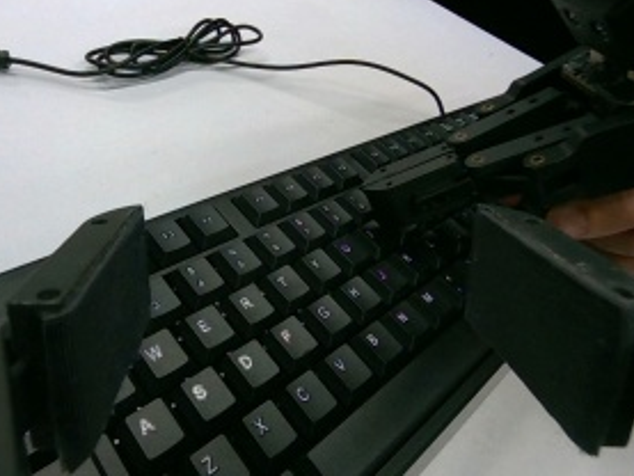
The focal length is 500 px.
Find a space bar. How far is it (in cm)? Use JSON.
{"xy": [365, 438], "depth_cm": 15.8}
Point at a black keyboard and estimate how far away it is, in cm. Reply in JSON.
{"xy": [314, 362], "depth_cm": 17.7}
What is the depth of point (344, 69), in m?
0.40
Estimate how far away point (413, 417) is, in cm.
16.8
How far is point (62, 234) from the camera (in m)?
0.21
